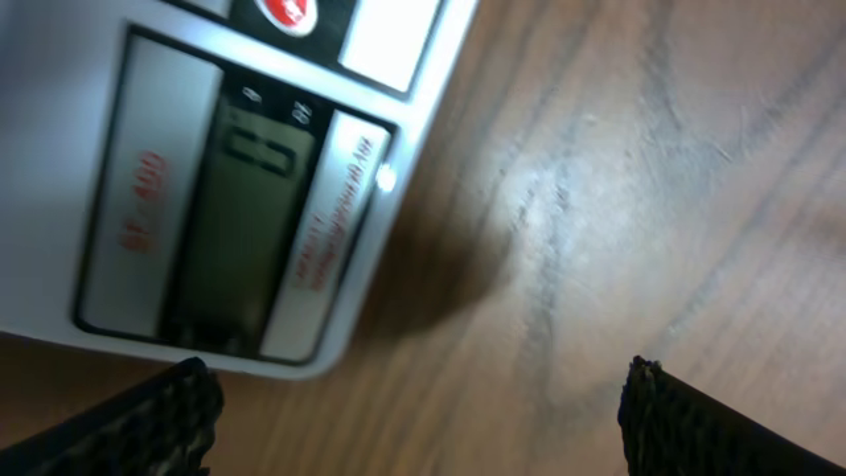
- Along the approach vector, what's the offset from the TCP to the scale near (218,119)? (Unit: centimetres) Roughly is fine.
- around 2 cm
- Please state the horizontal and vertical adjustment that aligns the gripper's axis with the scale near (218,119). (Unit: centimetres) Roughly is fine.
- left 4 cm, then up 6 cm
